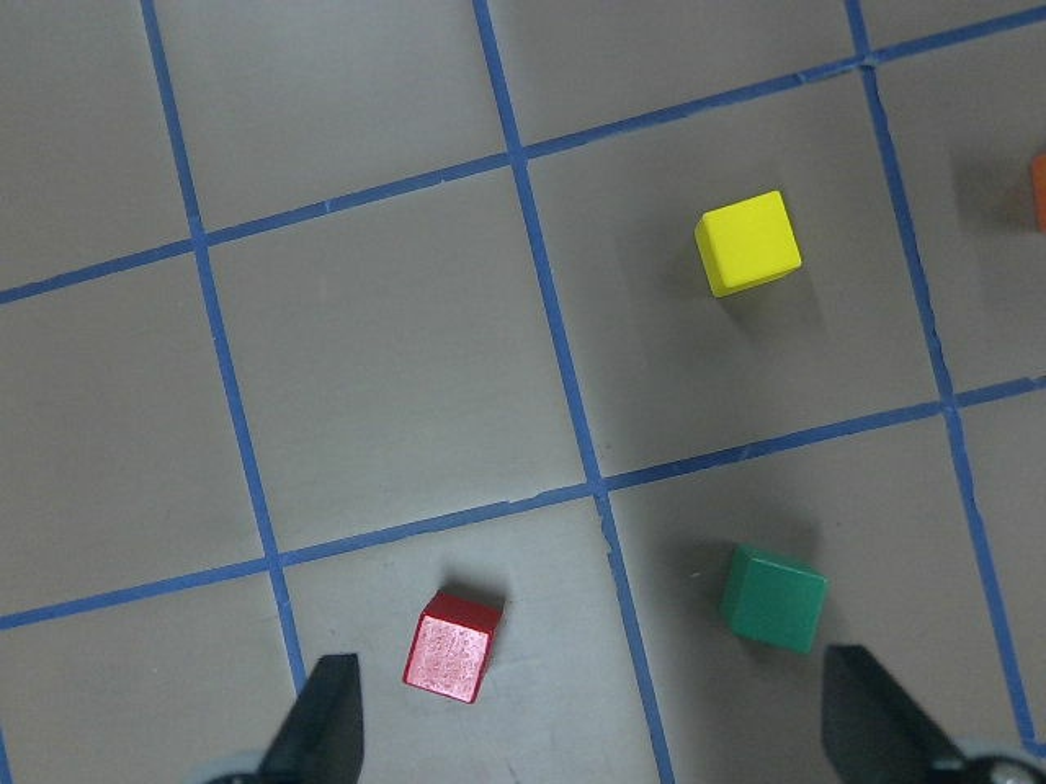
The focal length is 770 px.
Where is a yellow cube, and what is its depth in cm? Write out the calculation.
Pixel: (746, 240)
Opposite edges: (701, 258), (791, 229)
Size in pixels = sqrt((791 - 701)**2 + (258 - 229)**2) = 95 px
True size ~ 5.7 cm
Distance = focal length * true size / size in pixels = 770 * 5.7 / 95 = 46.2 cm
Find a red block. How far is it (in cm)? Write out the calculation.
Pixel: (451, 644)
Opposite edges: (437, 693), (466, 599)
Size in pixels = sqrt((466 - 437)**2 + (693 - 599)**2) = 98 px
True size ~ 6.3 cm
Distance = focal length * true size / size in pixels = 770 * 6.3 / 98 = 49.5 cm
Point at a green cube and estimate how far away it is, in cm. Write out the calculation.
Pixel: (772, 605)
Opposite edges: (728, 586), (819, 611)
Size in pixels = sqrt((819 - 728)**2 + (611 - 586)**2) = 94 px
True size ~ 5.6 cm
Distance = focal length * true size / size in pixels = 770 * 5.6 / 94 = 45.9 cm
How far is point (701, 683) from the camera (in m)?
0.529
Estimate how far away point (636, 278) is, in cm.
52.0
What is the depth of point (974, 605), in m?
0.514
